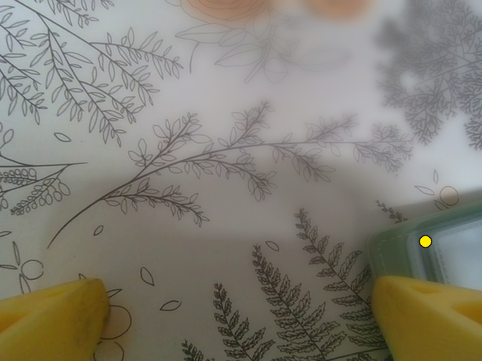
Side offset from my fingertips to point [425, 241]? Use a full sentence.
The left/right gap between the gripper fingers and point [425, 241] measures 5.6 centimeters to the right.
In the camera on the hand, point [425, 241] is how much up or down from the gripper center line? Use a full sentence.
To line the gripper up with point [425, 241] in its own frame, it must move 1.4 centimeters up.
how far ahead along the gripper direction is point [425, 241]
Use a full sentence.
Counting only the direction the gripper points, point [425, 241] is ahead of the jaw tips by 0.6 centimeters.
